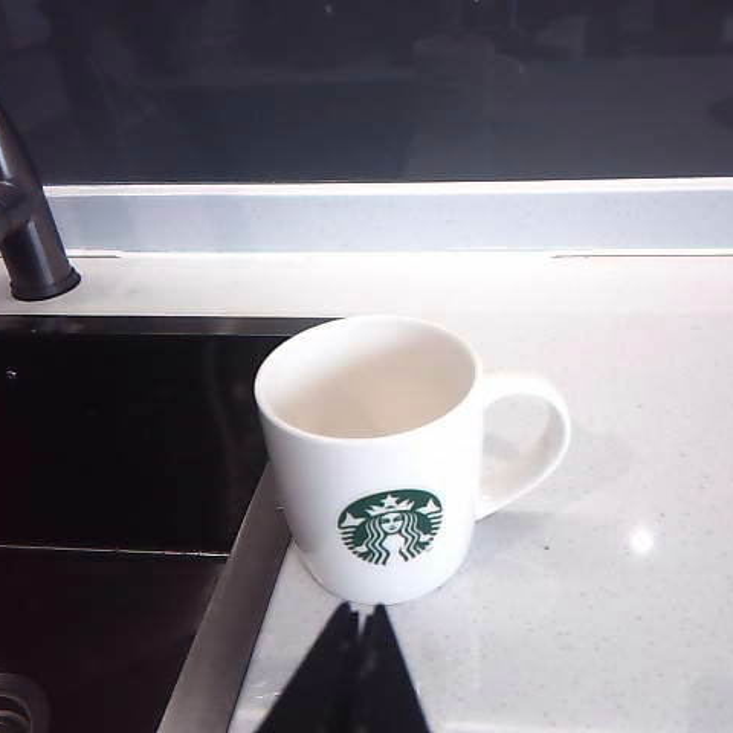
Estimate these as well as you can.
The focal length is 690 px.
(1) With depth measured from the camera, does `depth(the steel faucet) > depth(the mug)` hold?
Solution: yes
(2) If the mug were spun around to face directly toward the steel faucet, which side of the picture would it be facing, right or left?
Solution: left
(3) From the point of view of a person staring straight into this camera, is the steel faucet toward their right or left?
Solution: right
